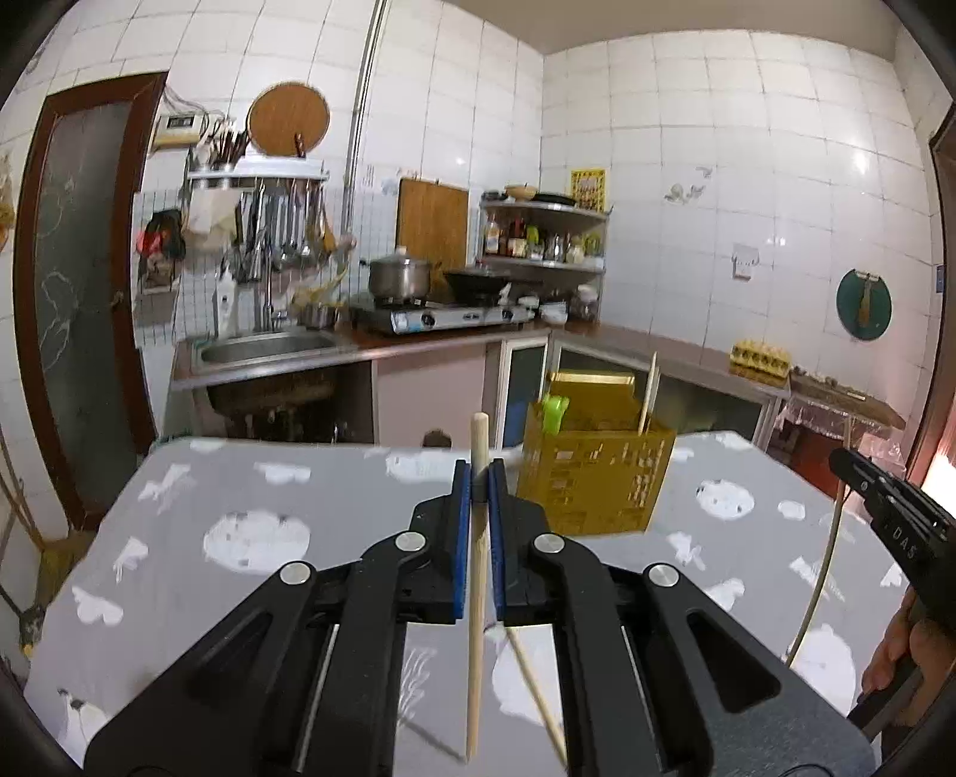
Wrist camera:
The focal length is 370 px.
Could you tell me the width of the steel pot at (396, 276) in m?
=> around 0.24 metres
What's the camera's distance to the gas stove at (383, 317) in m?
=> around 1.24 metres
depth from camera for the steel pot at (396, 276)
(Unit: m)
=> around 1.31 metres
